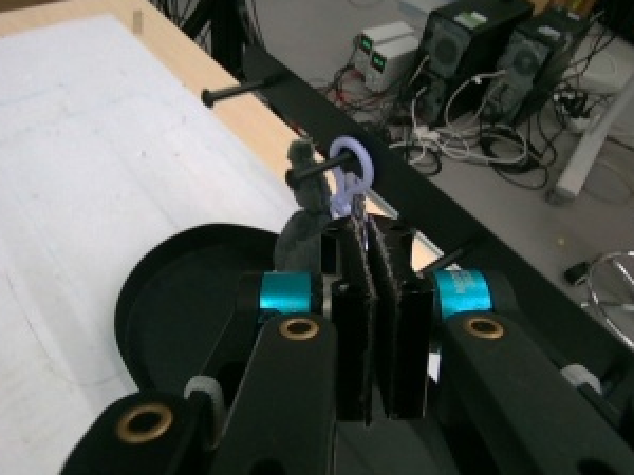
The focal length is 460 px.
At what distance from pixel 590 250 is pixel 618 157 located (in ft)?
1.749

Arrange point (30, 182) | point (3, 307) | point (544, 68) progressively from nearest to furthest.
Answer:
point (3, 307) → point (30, 182) → point (544, 68)

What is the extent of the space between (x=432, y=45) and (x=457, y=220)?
1.465 metres

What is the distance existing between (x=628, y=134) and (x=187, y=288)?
1.983 m

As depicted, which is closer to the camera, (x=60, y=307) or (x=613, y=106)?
(x=60, y=307)

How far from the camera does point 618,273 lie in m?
1.265

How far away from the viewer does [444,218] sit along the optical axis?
0.616ft

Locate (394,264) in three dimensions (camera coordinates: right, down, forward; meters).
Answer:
(0.014, 0.005, 0.086)

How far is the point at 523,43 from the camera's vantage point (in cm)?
145.0

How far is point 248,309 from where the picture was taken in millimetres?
82

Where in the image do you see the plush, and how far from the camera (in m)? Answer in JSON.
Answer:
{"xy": [299, 233], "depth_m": 0.253}

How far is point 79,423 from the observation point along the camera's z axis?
0.291 m

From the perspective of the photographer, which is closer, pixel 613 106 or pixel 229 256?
pixel 229 256

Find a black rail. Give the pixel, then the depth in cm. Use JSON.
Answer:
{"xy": [394, 199], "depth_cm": 20.5}

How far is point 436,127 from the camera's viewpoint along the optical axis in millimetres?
1626

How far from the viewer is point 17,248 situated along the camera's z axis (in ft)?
1.202

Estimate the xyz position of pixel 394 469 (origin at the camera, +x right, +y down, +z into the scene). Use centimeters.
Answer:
(5.0, 15.0, 29.6)

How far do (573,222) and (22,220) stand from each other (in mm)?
1481

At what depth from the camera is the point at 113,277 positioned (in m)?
0.360
